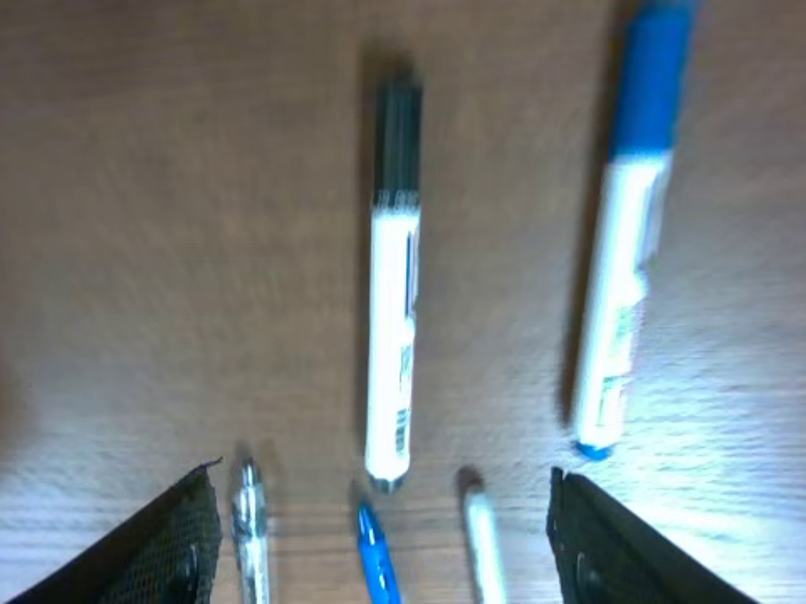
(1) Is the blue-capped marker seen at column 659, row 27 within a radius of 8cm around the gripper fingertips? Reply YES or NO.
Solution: NO.
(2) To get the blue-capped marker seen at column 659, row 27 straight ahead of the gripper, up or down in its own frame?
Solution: Up.
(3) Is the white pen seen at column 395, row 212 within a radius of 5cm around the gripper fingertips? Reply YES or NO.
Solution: NO.
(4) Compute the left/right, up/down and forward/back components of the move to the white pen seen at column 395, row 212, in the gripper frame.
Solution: 0.2cm right; 2.5cm up; 9.5cm forward.
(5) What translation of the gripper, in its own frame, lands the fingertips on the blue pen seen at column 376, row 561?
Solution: 0.5cm left; 11.7cm down; 8.4cm forward.
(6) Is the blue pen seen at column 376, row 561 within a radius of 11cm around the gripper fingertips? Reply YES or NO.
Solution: NO.
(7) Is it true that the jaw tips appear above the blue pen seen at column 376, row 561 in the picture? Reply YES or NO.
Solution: YES.
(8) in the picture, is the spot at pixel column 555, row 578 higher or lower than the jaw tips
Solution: Lower.
